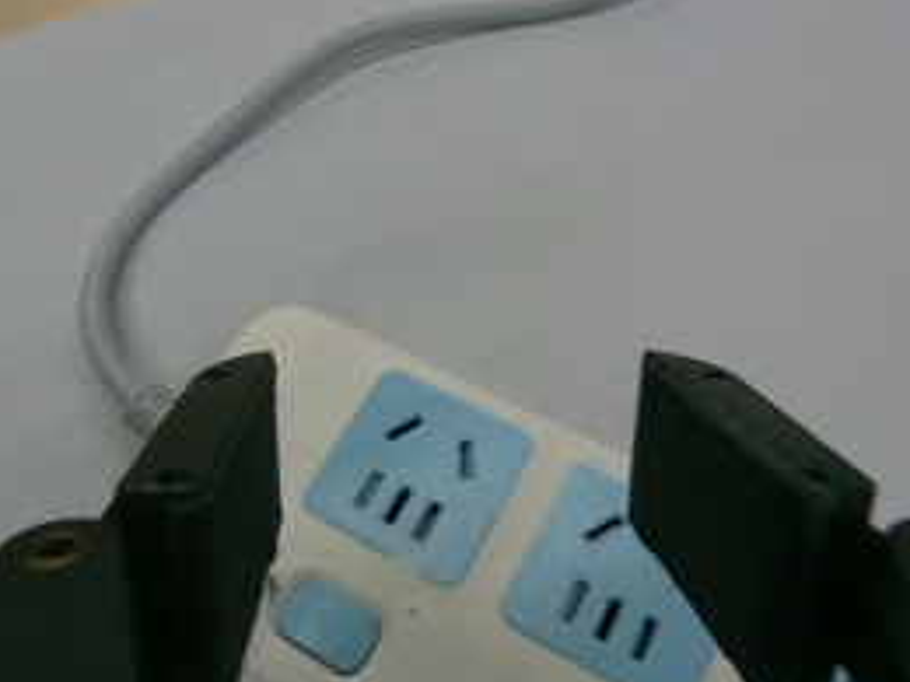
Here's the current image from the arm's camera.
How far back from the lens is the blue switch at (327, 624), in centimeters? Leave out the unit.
13.2
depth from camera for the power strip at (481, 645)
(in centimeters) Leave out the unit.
12.9
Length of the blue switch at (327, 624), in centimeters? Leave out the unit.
1.7
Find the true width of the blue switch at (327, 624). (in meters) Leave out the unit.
0.011
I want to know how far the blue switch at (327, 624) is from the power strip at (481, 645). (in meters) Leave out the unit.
0.027
